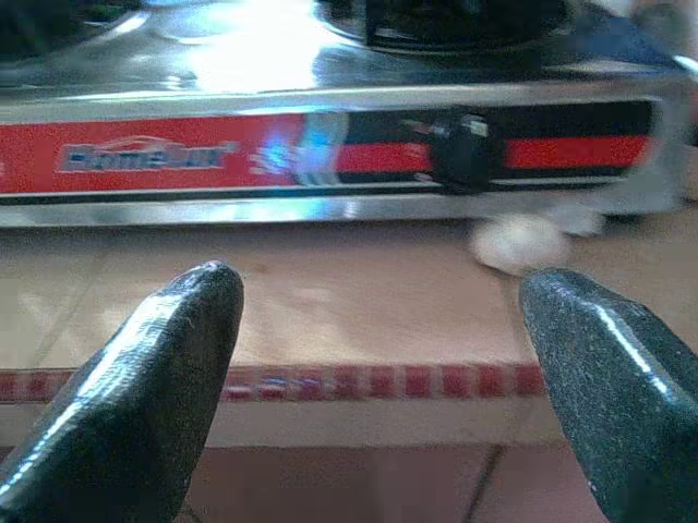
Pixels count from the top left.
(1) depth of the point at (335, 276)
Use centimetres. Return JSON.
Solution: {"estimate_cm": 28.1}
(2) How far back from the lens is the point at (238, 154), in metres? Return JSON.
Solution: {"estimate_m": 0.271}
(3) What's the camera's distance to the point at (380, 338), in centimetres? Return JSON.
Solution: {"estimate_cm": 24.7}
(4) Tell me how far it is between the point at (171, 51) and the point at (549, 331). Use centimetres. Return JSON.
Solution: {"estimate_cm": 35.4}
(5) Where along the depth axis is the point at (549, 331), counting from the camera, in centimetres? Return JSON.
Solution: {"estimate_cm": 8.9}
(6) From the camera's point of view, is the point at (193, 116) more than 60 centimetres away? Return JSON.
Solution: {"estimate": false}
